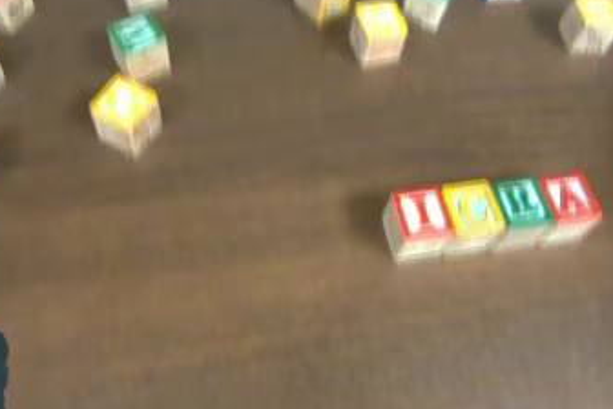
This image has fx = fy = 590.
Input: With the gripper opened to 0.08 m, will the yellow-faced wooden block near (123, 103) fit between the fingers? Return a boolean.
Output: true
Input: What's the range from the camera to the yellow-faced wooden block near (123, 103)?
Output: 0.364 m
